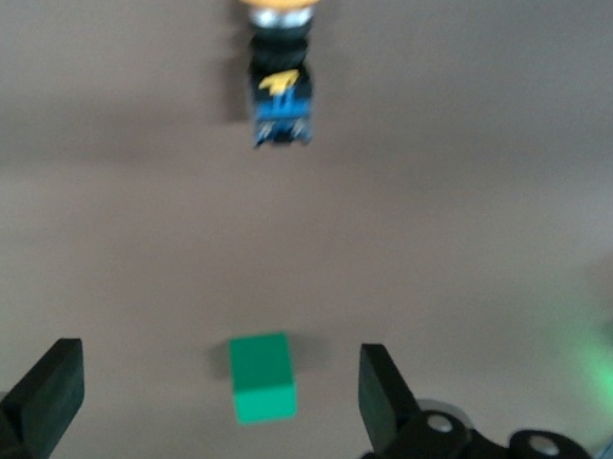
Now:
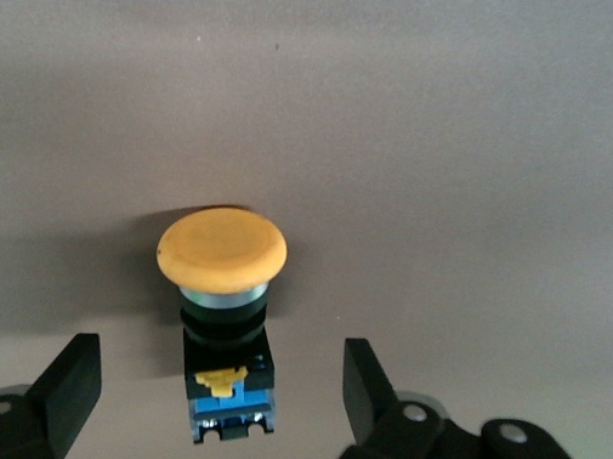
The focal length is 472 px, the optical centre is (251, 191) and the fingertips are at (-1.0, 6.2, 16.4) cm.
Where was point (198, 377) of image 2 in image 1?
[261, 82]
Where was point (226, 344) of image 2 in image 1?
[280, 62]
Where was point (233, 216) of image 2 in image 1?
out of view
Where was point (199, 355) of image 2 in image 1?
[261, 74]
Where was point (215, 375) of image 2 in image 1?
[273, 76]
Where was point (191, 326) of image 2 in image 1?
[256, 47]
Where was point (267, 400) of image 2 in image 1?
[307, 109]
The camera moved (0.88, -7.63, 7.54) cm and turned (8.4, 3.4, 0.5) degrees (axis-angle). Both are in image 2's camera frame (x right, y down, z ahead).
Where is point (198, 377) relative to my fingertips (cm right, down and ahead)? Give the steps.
In image 1: (261, 82)
Lens distortion: small
Corrected for the turn = (261, 82) rotated by (-8.4, -3.4, -0.5) degrees = (232, 153)
Disparity in y = 153 - 377 = -224 px
Pixels from centre = 153 - 191 = -38 px
Depth = (focal length · move down - pixels from centre · move ahead) / disparity = (472 · (-7.63) - (-38) · 7.54) / (-224) = (-3601.36 - (-286.52)) / (-224) = -3314.84 / (-224) = 14.8 cm
Right of the camera = (x - centre x) · depth / focal length = (198 - 251) · 14.8 / 472 = -1.7 cm
Down from the camera = (y - centre y) · depth / focal length = (377 - 191) · 14.8 / 472 = 5.8 cm
Offset = (right, down, depth) - fingertips = (-1.7, 5.8, 14.8) - (-1.0, 6.2, 16.4) = (-0.7, -0.4, -1.6) cm
Is that point where the fingertips would close? yes
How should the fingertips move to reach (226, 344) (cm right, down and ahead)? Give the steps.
In image 1: (280, 62)
Lens distortion: small
Corrected for the turn = (280, 62) rotated by (-8.4, -3.4, -0.5) degrees = (251, 134)
Disparity in y = 134 - 344 = -210 px
Pixels from centre = 134 - 191 = -57 px
Depth = (focal length · move down - pixels from centre · move ahead) / disparity = (472 · (-7.63) - (-57) · 7.54) / (-210) = (-3601.36 - (-429.78)) / (-210) = -3171.58 / (-210) = 15.1 cm
Right of the camera = (x - centre x) · depth / focal length = (226 - 251) · 15.1 / 472 = -0.8 cm
Down from the camera = (y - centre y) · depth / focal length = (344 - 191) · 15.1 / 472 = 4.9 cm
Offset = (right, down, depth) - fingertips = (-0.8, 4.9, 15.1) - (-1.0, 6.2, 16.4) = (0.2, -1.3, -1.3) cm
Is that point where the fingertips would close? maybe
